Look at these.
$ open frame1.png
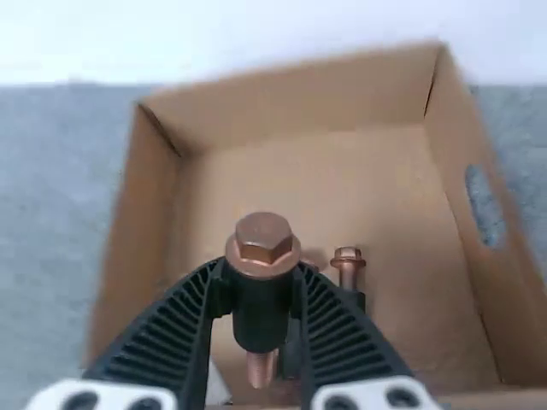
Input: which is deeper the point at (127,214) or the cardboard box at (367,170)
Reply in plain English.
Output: Farther: the cardboard box at (367,170)
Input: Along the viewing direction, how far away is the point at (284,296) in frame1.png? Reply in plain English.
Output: Around 4.6 in.
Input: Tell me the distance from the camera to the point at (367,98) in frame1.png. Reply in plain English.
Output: Maybe 10.2 in.
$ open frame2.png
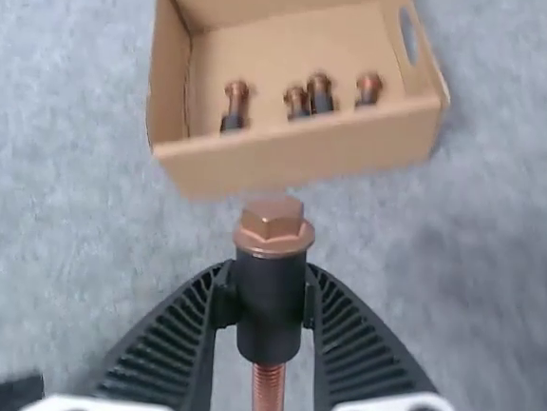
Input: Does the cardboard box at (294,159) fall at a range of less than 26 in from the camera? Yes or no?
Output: yes
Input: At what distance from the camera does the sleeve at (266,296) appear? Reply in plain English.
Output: The camera is 4.1 in from the sleeve at (266,296).
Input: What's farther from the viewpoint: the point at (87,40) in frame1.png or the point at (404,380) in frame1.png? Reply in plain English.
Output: The point at (87,40) in frame1.png is farther.
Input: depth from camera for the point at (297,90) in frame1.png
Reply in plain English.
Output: 9.8 in or so.
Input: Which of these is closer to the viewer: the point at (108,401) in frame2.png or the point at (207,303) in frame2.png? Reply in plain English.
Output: The point at (108,401) in frame2.png.
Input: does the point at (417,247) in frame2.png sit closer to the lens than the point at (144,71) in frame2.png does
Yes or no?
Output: yes
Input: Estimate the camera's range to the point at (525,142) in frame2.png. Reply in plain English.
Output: Close to 12.0 in.
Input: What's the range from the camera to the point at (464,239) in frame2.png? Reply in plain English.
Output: About 11.2 in.
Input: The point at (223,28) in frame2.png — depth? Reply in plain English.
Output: Roughly 16.2 in from the viewpoint.
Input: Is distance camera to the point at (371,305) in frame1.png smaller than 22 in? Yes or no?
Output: yes
